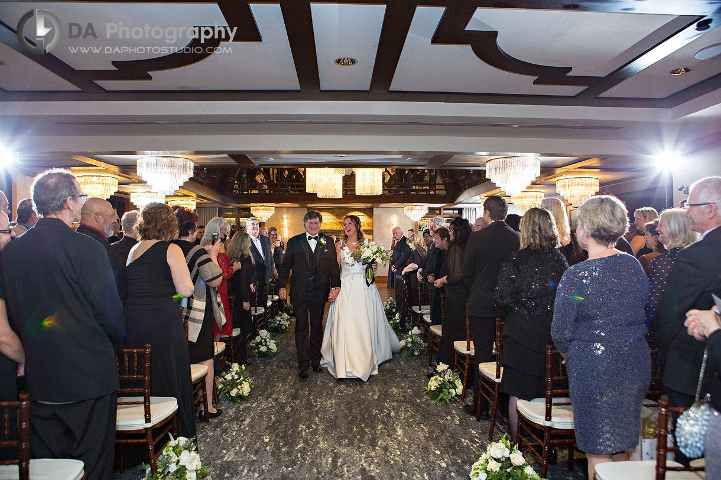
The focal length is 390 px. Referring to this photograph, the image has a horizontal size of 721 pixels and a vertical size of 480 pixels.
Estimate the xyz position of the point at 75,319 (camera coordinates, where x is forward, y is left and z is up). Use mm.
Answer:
(1910, 1407, -394)

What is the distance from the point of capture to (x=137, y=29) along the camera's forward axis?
10.9 feet

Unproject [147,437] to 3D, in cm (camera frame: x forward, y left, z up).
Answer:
(233, 128, -119)

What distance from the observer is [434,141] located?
18.4 ft

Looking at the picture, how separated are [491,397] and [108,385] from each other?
3067 mm

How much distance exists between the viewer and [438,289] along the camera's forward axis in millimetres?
5223

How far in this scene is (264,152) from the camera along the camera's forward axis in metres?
5.66

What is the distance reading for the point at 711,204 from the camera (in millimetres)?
2043

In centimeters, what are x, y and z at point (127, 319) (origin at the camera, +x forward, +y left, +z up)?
(259, 156, -53)

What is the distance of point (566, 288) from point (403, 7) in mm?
2284

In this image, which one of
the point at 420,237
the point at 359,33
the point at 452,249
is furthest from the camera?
the point at 420,237

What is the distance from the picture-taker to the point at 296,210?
16.1 metres

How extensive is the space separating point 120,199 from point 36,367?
1229cm

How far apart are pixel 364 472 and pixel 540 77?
4.11 metres

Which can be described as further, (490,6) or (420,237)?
(420,237)

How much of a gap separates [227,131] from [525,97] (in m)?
3.97

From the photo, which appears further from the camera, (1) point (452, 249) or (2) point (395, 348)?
(2) point (395, 348)

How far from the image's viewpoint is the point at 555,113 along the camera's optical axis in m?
4.96

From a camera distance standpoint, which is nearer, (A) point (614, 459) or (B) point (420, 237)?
(A) point (614, 459)

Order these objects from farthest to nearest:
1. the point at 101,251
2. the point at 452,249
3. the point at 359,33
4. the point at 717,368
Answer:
the point at 452,249
the point at 359,33
the point at 101,251
the point at 717,368

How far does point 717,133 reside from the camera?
498cm

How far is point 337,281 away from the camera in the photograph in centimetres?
486

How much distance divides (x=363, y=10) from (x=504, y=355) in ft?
9.28
